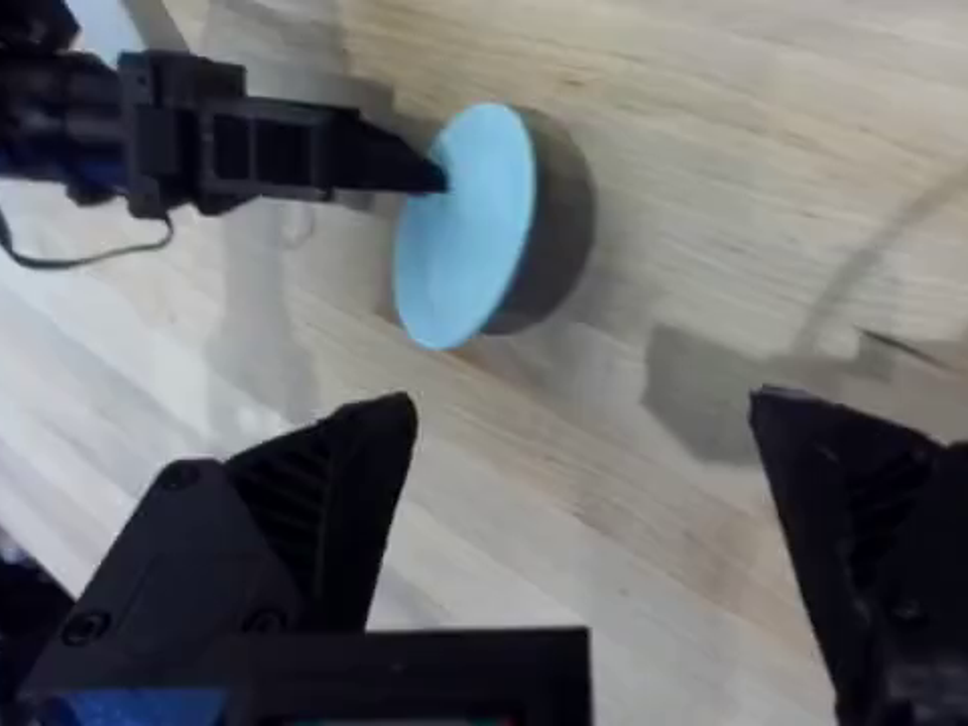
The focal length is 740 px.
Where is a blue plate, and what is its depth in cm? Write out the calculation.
Position in the image: (462, 224)
Edge pixels: (425, 345), (504, 108)
Size in the image = √((504 − 425)² + (345 − 108)²) = 250 px
Actual size ≈ 11.3 cm
Depth = focal length × actual size ÷ size in the image = 740 × 11.3 ÷ 250 = 33.4 cm
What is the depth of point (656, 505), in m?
0.34
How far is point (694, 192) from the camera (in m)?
0.31
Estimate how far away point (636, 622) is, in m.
0.35
